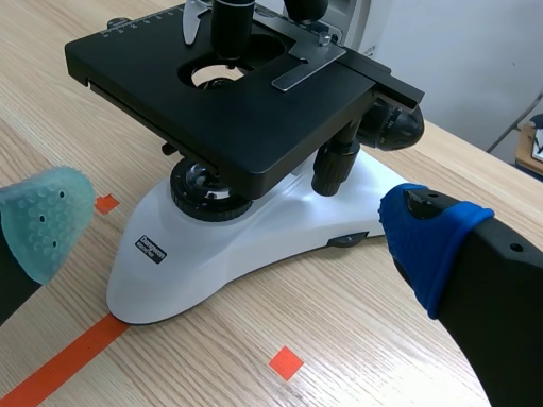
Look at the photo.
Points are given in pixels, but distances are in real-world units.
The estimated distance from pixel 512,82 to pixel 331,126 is 1.41m.
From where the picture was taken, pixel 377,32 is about 0.30m away.
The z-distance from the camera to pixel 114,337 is 0.31m.
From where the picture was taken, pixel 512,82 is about 1.35m away.
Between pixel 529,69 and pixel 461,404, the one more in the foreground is pixel 461,404.
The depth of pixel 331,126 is 0.22m.
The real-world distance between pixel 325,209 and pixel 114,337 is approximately 0.19m.
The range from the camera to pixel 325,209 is 0.35m.
